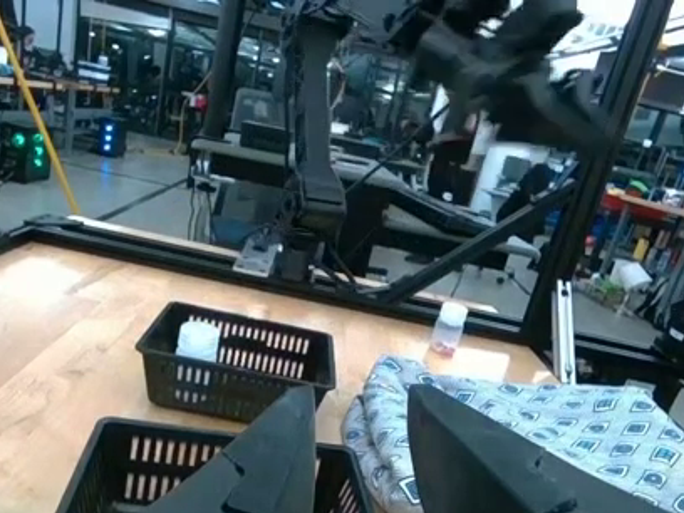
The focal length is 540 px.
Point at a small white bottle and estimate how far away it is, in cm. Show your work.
Position in the image: (448, 329)
Edges: (440, 352), (456, 304)
Apparent size = sqrt((456 - 440)^2 + (352 - 304)^2) = 51 px
Real size ≈ 6.6 cm
Distance from the camera = focal length * real size / apparent size = 540 * 6.6 / 51 = 69.9 cm
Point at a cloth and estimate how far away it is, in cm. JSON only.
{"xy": [604, 428], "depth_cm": 47.0}
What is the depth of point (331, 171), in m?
0.75
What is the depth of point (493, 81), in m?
0.44
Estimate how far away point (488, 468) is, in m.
0.07
